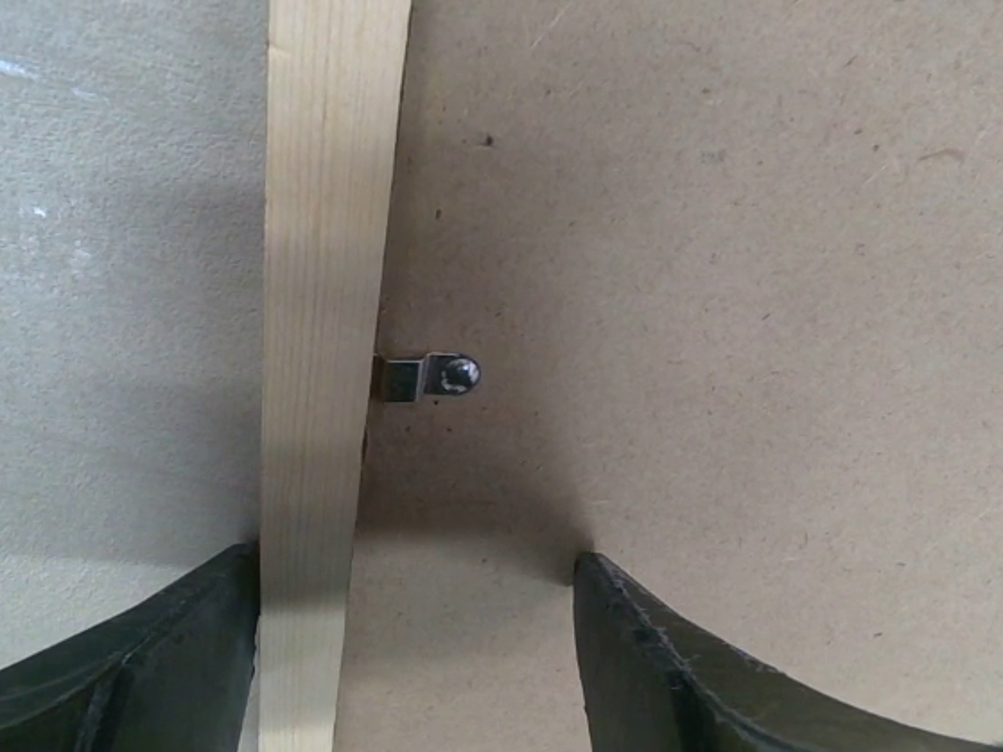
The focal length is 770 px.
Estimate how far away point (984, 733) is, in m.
0.220
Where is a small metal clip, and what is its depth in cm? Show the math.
Pixel: (440, 376)
Opposite edges: (373, 380), (479, 373)
Size in pixels = √((479 - 373)² + (380 - 373)²) = 106 px
True size ≈ 1.8 cm
Distance from the camera = focal length × true size / size in pixels = 770 × 1.8 / 106 = 13.1 cm
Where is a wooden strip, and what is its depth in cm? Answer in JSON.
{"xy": [334, 36], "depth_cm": 9.6}
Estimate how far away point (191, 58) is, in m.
0.098
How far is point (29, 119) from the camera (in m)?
0.099
